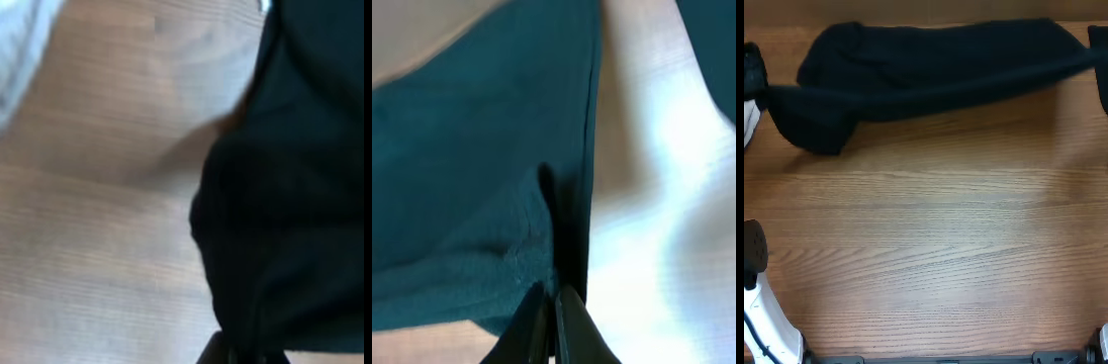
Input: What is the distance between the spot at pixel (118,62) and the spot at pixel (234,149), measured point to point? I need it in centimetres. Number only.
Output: 10.0
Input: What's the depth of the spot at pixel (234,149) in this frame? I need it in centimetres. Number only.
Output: 33.8
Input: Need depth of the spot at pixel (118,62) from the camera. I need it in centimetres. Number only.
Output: 33.1
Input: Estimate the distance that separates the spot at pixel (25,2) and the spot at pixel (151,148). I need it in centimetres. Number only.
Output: 11.9
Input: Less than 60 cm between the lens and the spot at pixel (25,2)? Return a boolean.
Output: true
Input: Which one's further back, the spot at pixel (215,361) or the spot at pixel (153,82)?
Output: spot at pixel (153,82)
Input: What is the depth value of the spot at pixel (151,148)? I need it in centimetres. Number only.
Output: 34.2
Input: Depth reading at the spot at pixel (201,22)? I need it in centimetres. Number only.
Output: 32.7
